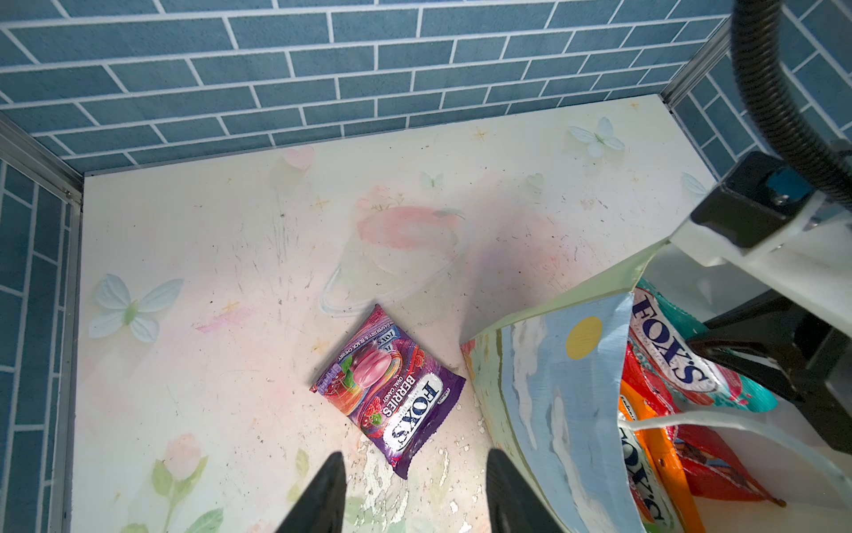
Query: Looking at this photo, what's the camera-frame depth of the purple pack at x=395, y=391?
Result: Roughly 37.4 centimeters.
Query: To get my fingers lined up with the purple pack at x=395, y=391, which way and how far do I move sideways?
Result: Left: 2.1 centimeters.
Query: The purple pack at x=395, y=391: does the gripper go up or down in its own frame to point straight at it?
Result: Down.
